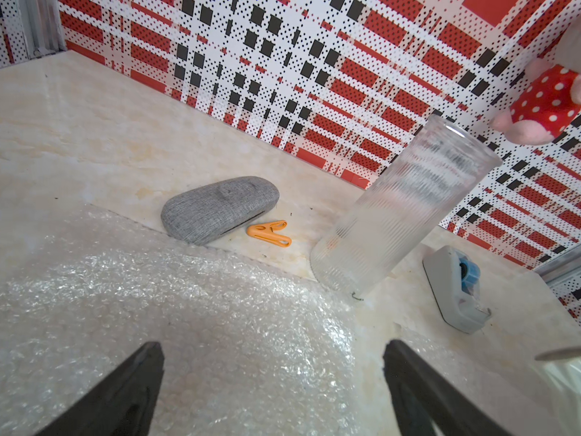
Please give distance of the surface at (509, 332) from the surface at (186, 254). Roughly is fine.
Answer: ~522 millimeters.
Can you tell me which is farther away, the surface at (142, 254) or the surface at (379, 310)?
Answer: The surface at (379, 310).
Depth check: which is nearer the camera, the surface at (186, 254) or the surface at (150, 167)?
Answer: The surface at (186, 254).
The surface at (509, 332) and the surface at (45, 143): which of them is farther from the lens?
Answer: The surface at (509, 332).
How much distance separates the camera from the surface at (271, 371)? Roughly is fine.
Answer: ~215 millimeters.
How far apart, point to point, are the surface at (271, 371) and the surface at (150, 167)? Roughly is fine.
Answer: ~268 millimeters.
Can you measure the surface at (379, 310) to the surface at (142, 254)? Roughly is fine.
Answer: ~289 millimeters.
